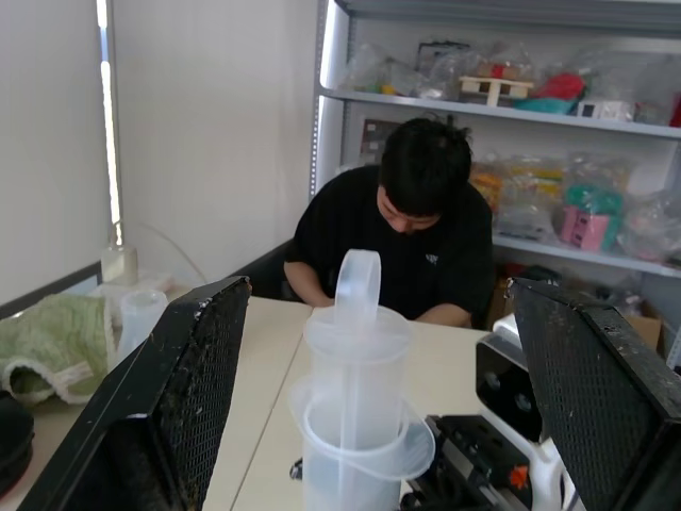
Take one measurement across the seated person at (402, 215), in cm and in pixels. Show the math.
True size ≈ 44.2 cm
Edge pixels: (310, 203), (492, 228)
Size in the image = √((492 - 310)² + (228 - 203)²) = 184 px
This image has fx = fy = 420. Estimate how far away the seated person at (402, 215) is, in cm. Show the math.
Depth = focal length · true size / size in the image = 420 · 44.2 / 184 = 100.9 cm
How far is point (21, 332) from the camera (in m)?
0.48
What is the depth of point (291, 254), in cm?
109.9
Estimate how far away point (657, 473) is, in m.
0.06
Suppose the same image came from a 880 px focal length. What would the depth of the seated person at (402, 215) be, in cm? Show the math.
Depth = focal length · true size / size in the image = 880 · 44.2 / 184 = 211.4 cm
